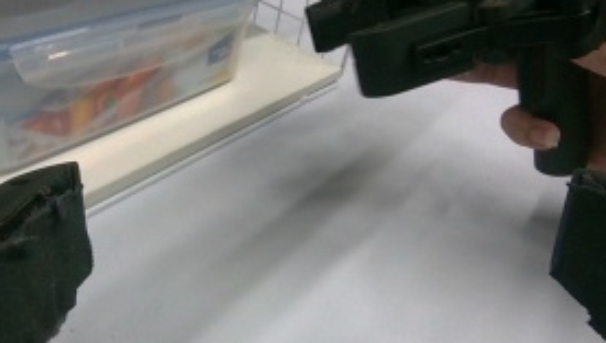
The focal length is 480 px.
- Which of these is closer to the viewer: pixel (491, 300) or pixel (480, 46)? Reply in plain English.
- From the camera's viewpoint, the closer of pixel (491, 300) and pixel (480, 46) is pixel (480, 46).
- Find the distance between the box near (31, 36) and the camera. Reply in plain English.
- The box near (31, 36) lies at roughly 187mm from the camera.
- How far back from the lens is pixel (285, 151)? Reply in plain English.
- The depth of pixel (285, 151) is 309mm.
- Please tell me the depth of pixel (388, 261) as seen from the camera. Reply in plain English.
- In camera coordinates, pixel (388, 261) has a depth of 255mm.
- More than 600mm between the camera and pixel (257, 217)? (Y/N)
- N
- Checking: how far is pixel (263, 112) from my camera right now? Reply in plain English.
- The distance from the camera to pixel (263, 112) comes out to 322mm.
